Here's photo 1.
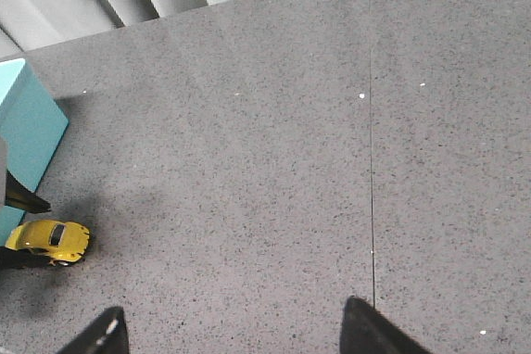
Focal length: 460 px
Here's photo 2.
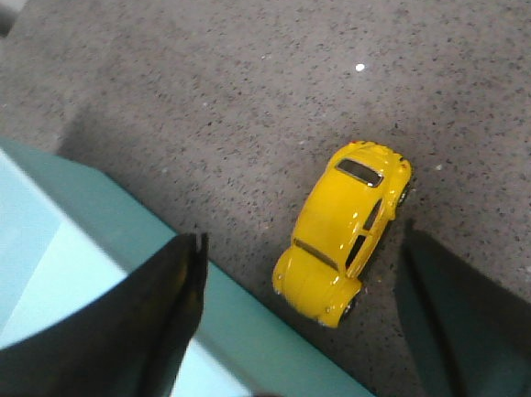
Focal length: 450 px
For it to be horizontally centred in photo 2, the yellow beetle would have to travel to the left.
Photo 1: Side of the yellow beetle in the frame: left.
